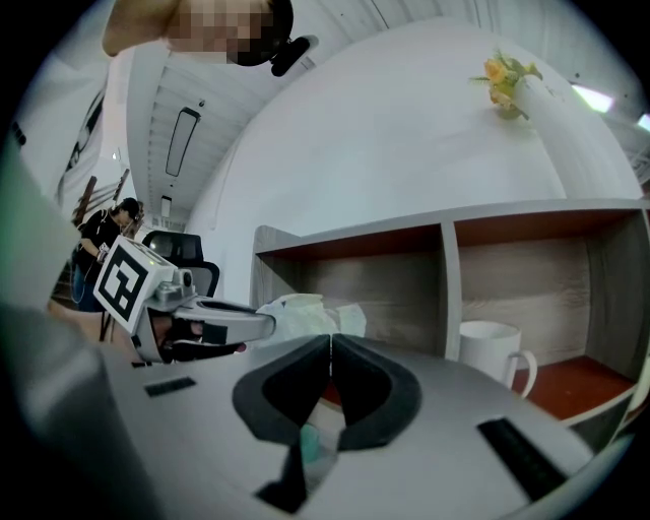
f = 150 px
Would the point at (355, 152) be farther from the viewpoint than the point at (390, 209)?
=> yes
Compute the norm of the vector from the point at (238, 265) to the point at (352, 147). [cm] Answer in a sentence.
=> They're about 62.8 centimetres apart.
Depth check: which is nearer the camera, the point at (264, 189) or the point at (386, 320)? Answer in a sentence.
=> I'd say the point at (386, 320).
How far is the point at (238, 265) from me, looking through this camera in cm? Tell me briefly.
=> Estimated at 62.6 centimetres.
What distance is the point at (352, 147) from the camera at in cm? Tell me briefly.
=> Depth: 35.2 centimetres.
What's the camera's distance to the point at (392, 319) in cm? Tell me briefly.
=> Around 24.7 centimetres.
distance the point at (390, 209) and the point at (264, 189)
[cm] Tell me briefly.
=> Estimated: 53.8 centimetres.
